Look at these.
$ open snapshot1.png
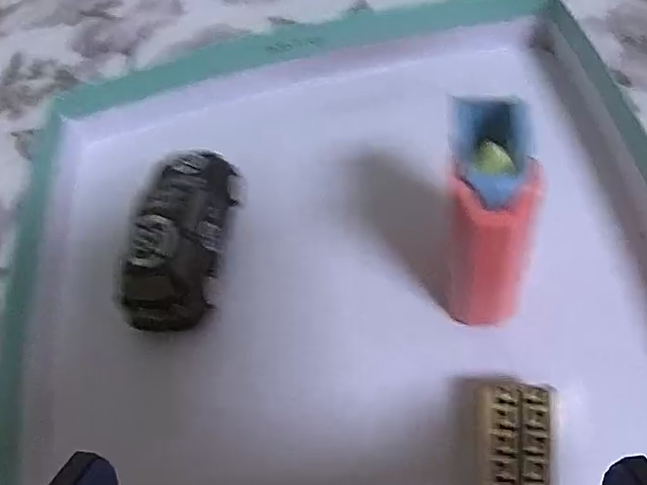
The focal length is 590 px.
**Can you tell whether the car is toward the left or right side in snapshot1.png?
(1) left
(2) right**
1

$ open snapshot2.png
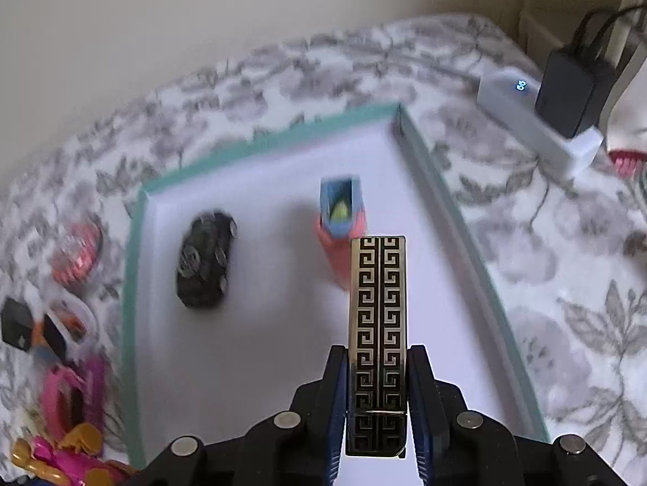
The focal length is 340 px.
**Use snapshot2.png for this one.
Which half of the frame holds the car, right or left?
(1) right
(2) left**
2

